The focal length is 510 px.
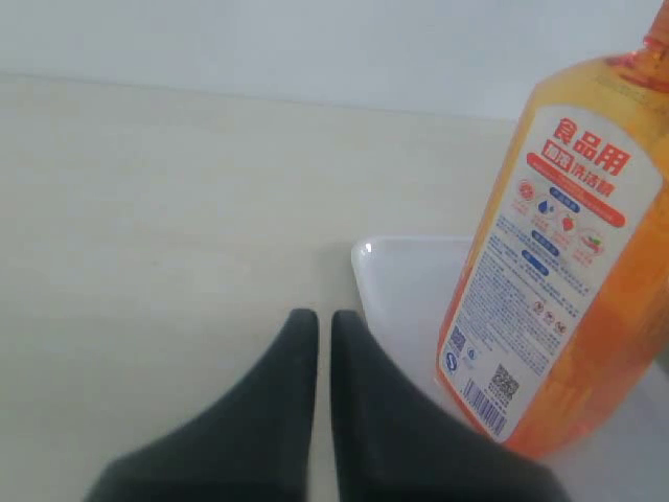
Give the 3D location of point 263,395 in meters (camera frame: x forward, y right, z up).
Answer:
(0.077, -0.010, -0.025)

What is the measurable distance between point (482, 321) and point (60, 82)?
58.7 centimetres

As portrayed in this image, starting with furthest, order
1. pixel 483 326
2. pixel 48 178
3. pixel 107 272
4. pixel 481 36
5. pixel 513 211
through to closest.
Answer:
pixel 481 36 > pixel 48 178 > pixel 107 272 > pixel 483 326 > pixel 513 211

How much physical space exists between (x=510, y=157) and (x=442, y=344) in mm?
129

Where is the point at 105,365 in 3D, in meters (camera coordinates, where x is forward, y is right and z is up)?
(0.308, -0.135, -0.082)

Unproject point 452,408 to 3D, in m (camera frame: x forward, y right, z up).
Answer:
(0.311, 0.072, -0.108)

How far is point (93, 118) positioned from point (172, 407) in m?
0.39

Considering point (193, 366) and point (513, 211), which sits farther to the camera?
point (193, 366)

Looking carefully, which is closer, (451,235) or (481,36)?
(451,235)

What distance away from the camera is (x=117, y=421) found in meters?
0.28

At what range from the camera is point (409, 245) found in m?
0.44

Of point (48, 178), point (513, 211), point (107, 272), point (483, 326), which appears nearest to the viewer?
point (513, 211)

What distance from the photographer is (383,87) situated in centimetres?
65.3

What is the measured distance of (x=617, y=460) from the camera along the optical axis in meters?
0.30

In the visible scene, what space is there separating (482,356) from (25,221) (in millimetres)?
354

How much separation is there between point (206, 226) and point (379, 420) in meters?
0.38

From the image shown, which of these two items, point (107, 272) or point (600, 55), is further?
point (600, 55)

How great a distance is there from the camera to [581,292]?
0.22 m

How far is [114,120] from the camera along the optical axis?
56.6cm

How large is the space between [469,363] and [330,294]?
0.12 meters

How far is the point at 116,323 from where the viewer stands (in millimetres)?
334

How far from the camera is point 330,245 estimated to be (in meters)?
0.43

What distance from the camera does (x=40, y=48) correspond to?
60.3 cm
